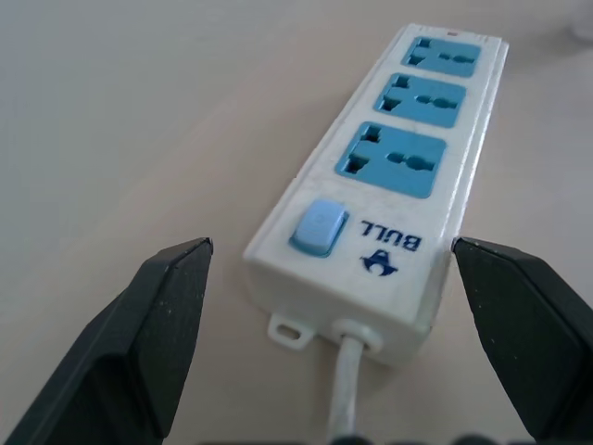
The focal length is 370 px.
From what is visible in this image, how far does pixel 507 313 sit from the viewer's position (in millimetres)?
77

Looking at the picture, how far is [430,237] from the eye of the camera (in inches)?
4.26

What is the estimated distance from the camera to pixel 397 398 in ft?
0.381

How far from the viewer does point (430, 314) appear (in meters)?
0.095

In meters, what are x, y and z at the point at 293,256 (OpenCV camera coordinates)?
(-0.001, 0.009, 0.107)

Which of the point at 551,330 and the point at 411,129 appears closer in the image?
the point at 551,330

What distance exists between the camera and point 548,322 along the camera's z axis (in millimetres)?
65

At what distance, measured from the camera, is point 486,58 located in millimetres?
169

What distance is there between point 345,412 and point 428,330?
0.103ft

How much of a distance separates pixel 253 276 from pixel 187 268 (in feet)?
0.110

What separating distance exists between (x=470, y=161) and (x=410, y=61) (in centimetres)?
7.3

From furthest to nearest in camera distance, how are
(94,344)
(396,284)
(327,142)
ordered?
(327,142)
(396,284)
(94,344)

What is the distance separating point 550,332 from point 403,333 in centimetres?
3.8

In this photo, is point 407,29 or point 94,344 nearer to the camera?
point 94,344

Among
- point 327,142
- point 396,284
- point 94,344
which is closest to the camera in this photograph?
point 94,344

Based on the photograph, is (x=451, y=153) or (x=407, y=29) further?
(x=407, y=29)

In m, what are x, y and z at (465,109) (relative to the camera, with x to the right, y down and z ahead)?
(0.068, -0.046, 0.147)

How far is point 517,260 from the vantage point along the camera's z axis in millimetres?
77

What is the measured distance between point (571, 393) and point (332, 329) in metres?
0.065

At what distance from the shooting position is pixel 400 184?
122 mm

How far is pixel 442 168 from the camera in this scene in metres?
0.127

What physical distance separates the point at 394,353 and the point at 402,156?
0.068m

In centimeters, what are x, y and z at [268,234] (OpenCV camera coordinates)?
(-0.9, 0.3, 11.2)
